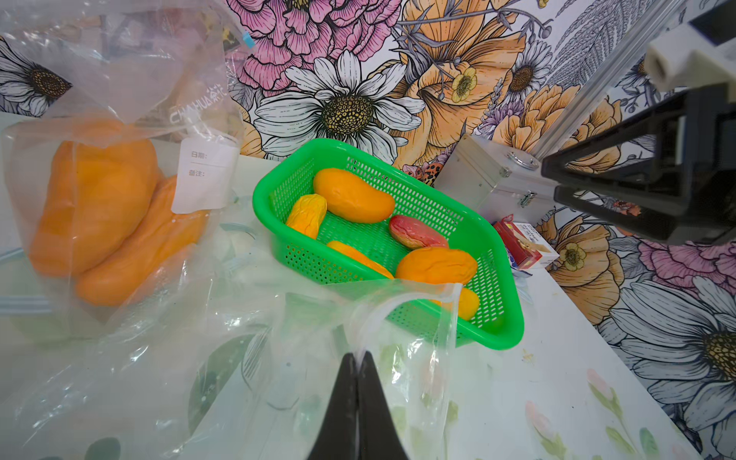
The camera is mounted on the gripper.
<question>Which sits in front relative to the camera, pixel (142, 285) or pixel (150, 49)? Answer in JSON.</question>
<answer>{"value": "pixel (150, 49)"}</answer>
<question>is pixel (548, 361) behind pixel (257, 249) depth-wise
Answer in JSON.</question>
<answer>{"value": true}</answer>
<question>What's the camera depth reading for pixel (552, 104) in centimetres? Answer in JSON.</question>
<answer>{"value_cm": 65.0}</answer>
